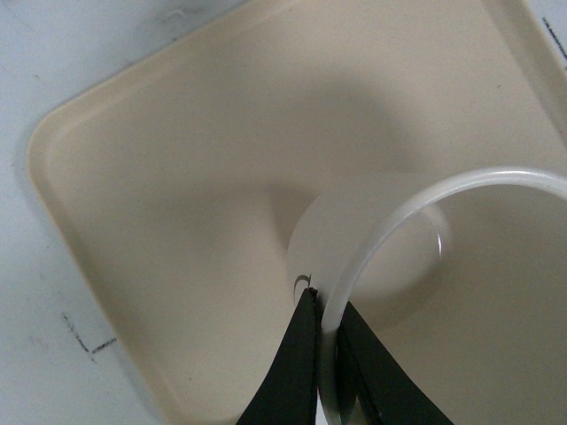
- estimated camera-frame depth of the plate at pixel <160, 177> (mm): 206
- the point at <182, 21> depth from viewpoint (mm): 208
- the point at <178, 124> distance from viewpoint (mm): 207
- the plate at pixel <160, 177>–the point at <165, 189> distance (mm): 8
